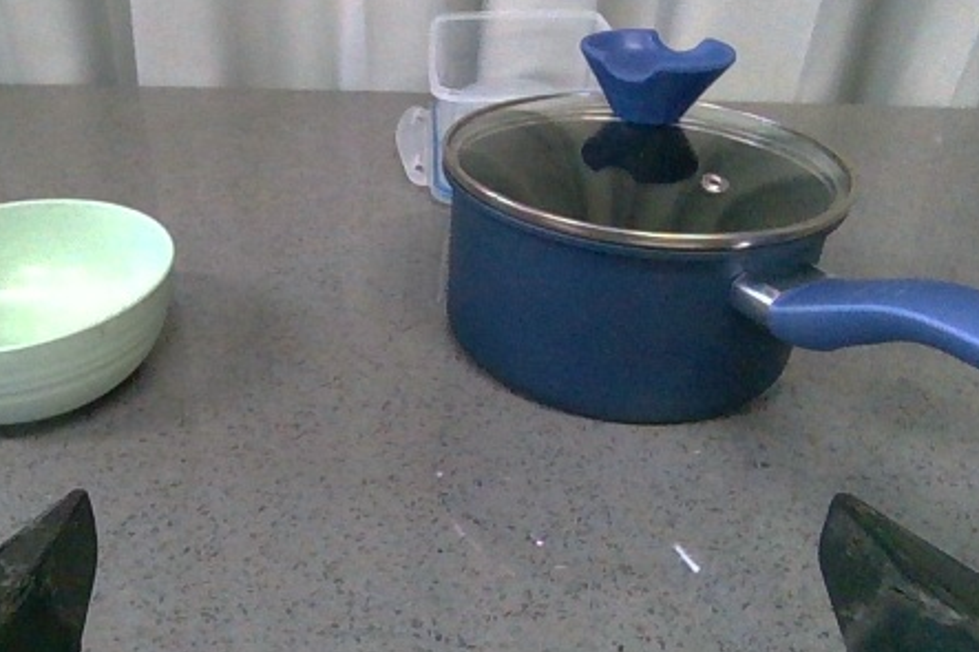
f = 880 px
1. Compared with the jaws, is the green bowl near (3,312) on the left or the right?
left
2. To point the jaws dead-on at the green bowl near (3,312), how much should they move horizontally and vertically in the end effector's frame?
left by 0.186 m, down by 0.139 m
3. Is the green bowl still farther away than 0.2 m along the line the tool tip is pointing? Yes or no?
yes
